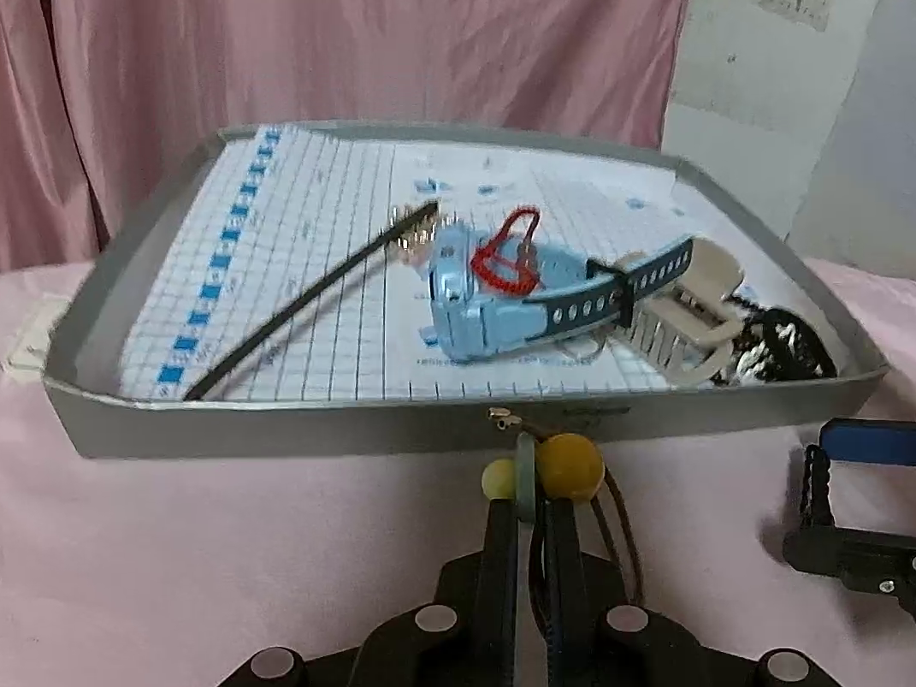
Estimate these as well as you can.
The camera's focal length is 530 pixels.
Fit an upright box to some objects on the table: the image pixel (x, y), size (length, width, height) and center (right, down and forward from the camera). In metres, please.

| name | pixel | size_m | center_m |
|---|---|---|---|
| gray tray | [79, 380] | [0.363, 0.178, 0.032] | [0.018, -0.028, 0.222] |

